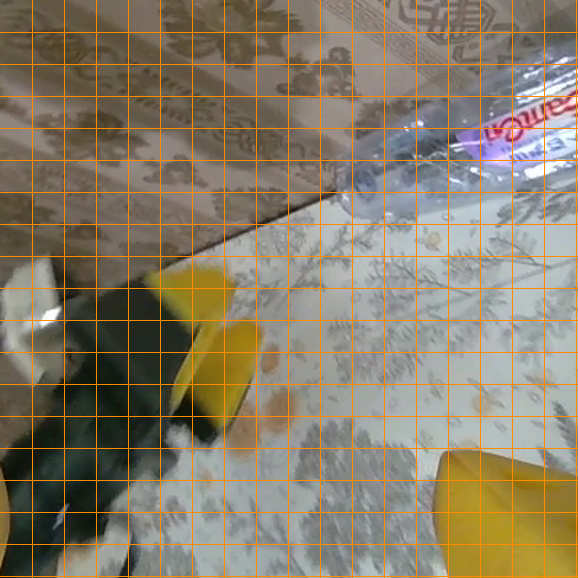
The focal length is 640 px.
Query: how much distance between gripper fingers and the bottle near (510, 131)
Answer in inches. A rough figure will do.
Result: The gap between the jaw tips and the bottle near (510, 131) is about 10 inches.
